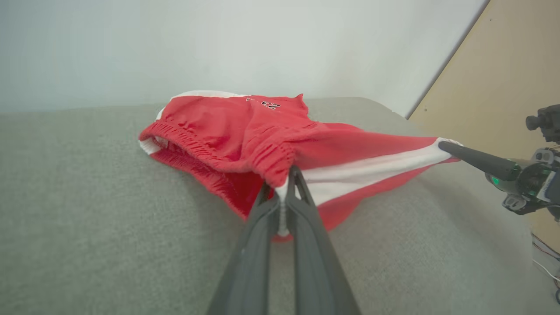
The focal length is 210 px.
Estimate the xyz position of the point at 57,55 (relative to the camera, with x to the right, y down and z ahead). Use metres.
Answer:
(-0.344, -0.173, 0.309)

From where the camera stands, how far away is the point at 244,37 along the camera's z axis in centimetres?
46.4

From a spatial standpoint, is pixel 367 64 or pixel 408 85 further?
pixel 408 85

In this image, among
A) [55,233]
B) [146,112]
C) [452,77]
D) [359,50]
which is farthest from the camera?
[452,77]

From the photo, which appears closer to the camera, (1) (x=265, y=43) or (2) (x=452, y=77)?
(1) (x=265, y=43)

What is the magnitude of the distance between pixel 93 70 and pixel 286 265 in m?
0.44

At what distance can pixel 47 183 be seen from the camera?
168 millimetres

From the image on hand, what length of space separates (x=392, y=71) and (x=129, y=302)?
3.375 ft

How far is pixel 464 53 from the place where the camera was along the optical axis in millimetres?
887

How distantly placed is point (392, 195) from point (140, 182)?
315 mm

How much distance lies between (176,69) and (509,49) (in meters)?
1.15

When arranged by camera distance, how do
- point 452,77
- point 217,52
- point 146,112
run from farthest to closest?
point 452,77
point 217,52
point 146,112

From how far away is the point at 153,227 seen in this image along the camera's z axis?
16.8 cm

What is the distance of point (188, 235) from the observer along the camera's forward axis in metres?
0.17

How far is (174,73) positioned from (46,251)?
0.39 metres

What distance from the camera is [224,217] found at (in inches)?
7.63

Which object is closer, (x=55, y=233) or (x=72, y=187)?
(x=55, y=233)

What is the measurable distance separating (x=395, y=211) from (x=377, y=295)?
129 mm

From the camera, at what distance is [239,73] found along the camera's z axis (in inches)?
19.95

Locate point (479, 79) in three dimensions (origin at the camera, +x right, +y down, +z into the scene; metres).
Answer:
(0.842, -0.368, 0.853)

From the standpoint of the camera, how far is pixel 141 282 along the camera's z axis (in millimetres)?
138

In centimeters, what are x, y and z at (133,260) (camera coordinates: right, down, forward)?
(-10.2, 6.6, 14.6)

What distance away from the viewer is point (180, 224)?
0.18 metres
